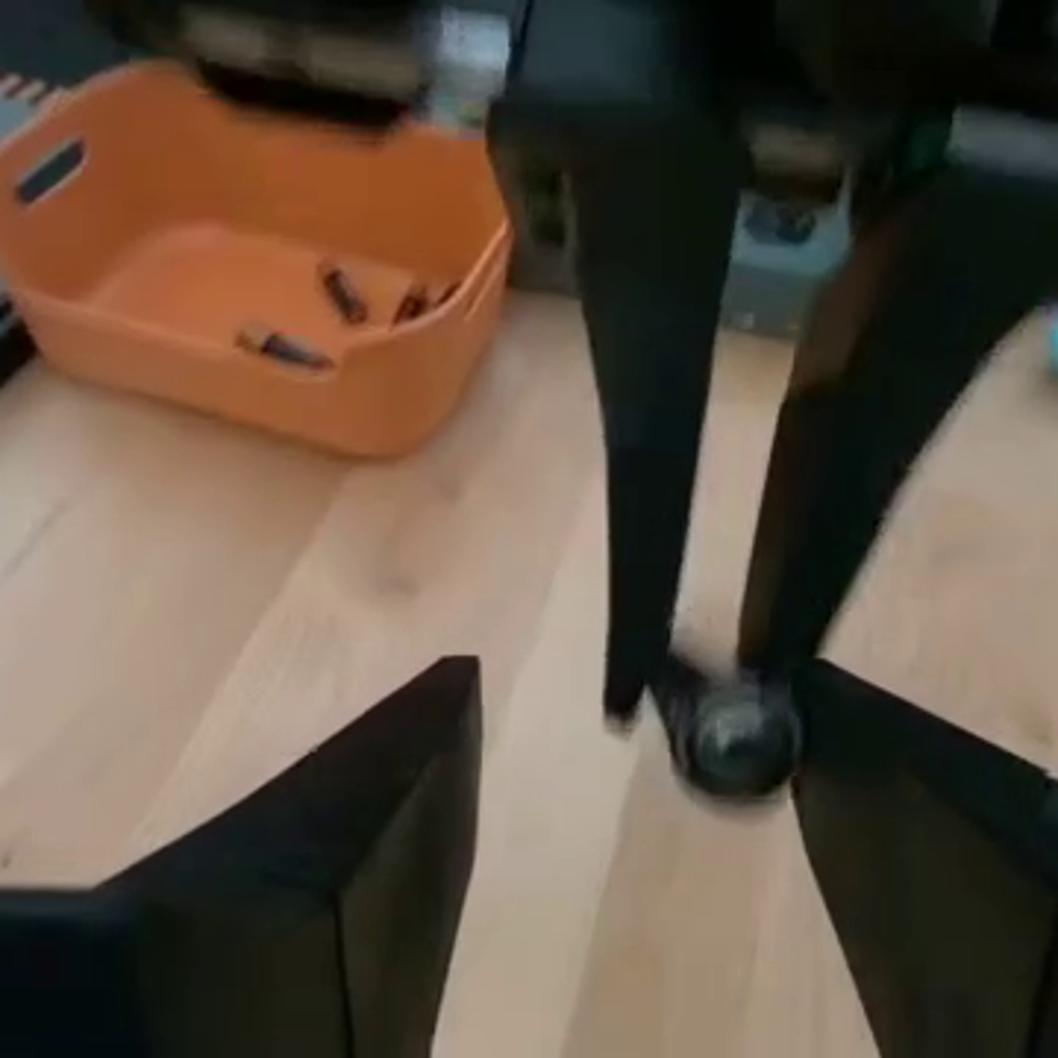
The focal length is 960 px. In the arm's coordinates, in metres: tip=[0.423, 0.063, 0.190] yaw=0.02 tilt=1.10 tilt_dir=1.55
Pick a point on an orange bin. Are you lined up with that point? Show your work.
Orange bin: pixel (163, 210)
Spot straight below the gripper: below the image
Offset right in the image ≈ -0.190 m
Offset up in the image ≈ 0.364 m
Image right, in the arm's axes = (cos(yaw), sin(yaw)) = (cos(0.02), sin(0.02)) = (1.000, 0.020)
Image up, in the arm's axes = (-sin(yaw), cos(yaw)) = (-0.020, 1.000)
Move = offset right × image right + offset up × image up = -0.190 × (1.000, 0.020) + 0.364 × (-0.020, 1.000) = (-0.197, 0.360) m
Target = tip + move = (0.423, 0.063) + (-0.197, 0.360) = (0.226, 0.423) m
Distance to move = √((-0.197)² + 0.360²) = 0.410 m
Lined up (within 0.02 m)? 0.410 ≥ 0.02, so no
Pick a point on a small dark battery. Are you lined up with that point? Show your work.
Small dark battery: pixel (339, 292)
Spot straight below the gripper: below the image
Offset right in the image ≈ -0.102 m
Offset up in the image ≈ 0.331 m
Image right, in the arm's axes = (cos(yaw), sin(yaw)) = (cos(0.02), sin(0.02)) = (1.000, 0.020)
Image up, in the arm's axes = (-sin(yaw), cos(yaw)) = (-0.020, 1.000)
Move = offset right × image right + offset up × image up = -0.102 × (1.000, 0.020) + 0.331 × (-0.020, 1.000) = (-0.109, 0.329) m
Target = tip + move = (0.423, 0.063) + (-0.109, 0.329) = (0.314, 0.392) m
Distance to move = √((-0.109)² + 0.329²) = 0.347 m
Lined up (within 0.02 m)? 0.347 ≥ 0.02, so no
